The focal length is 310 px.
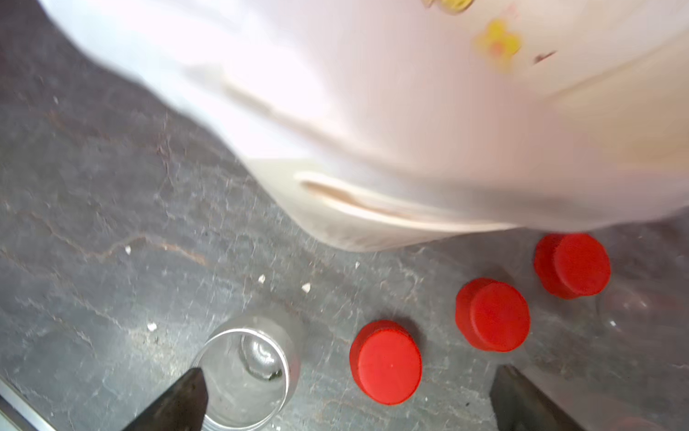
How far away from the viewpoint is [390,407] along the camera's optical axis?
0.32 meters

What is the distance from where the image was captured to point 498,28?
0.742 feet

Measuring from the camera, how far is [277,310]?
0.33 metres

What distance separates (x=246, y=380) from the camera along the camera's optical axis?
0.31 meters

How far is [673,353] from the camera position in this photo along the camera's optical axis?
0.35m

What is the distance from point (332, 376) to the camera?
32.2 cm

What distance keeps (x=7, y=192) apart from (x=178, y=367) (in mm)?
257

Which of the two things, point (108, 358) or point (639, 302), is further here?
point (639, 302)

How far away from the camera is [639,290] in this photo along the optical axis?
14.28 inches

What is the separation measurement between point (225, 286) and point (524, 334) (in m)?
0.31

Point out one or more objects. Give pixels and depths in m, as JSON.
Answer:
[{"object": "red lids", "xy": [385, 362], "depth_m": 0.299}]

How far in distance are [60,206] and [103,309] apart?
11.5cm

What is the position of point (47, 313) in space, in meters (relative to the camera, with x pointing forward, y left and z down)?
(0.315, 0.300, 0.092)

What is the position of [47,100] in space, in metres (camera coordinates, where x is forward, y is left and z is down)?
(0.357, 0.343, -0.124)

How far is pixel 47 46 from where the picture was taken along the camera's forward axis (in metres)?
0.37

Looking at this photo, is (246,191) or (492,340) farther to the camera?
(246,191)

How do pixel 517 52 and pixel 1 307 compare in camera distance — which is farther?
pixel 1 307

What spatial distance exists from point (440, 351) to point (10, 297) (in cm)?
44.6
